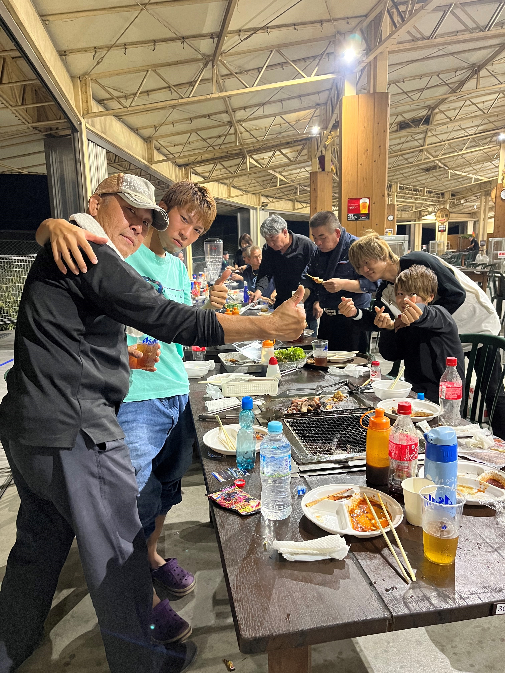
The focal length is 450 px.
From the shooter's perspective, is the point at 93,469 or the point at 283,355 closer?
the point at 93,469

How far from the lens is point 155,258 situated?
2.12 metres

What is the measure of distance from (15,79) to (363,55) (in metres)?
4.42

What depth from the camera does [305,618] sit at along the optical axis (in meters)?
0.93

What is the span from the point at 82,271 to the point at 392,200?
805 inches

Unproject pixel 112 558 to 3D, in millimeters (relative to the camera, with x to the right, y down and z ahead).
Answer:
(-434, 686, 1406)

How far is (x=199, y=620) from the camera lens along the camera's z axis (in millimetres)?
2012

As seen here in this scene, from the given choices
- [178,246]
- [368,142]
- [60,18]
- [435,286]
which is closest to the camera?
[178,246]

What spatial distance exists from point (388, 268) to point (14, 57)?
4444 mm

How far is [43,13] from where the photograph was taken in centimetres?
429

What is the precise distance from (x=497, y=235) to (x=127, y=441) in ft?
45.7

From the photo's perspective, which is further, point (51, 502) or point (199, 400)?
point (199, 400)

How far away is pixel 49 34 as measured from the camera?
473cm

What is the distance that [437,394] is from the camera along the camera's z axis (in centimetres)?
254

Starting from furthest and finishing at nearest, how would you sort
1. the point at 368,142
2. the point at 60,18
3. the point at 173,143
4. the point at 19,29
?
the point at 173,143
the point at 368,142
the point at 60,18
the point at 19,29

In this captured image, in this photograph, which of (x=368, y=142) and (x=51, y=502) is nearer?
(x=51, y=502)

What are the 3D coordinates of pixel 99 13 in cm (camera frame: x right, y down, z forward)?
(-149, -316, 445)

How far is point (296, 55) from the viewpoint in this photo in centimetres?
678

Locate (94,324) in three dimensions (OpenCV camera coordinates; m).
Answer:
(-0.48, -0.04, 1.38)

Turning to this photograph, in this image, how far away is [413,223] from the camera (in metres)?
27.8

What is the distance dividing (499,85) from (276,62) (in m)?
4.84

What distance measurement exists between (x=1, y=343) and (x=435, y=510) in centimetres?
768

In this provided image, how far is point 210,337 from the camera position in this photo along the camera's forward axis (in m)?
1.40
